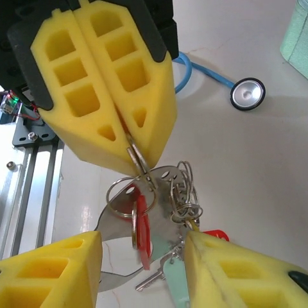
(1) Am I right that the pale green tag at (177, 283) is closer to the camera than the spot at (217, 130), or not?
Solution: yes
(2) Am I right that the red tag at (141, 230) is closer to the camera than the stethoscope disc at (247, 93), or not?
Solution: yes
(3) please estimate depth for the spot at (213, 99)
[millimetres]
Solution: around 372 mm
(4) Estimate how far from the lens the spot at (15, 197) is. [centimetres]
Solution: around 31.7 cm
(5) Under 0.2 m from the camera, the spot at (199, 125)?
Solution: no
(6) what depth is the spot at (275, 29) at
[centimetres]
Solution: around 44.6 cm
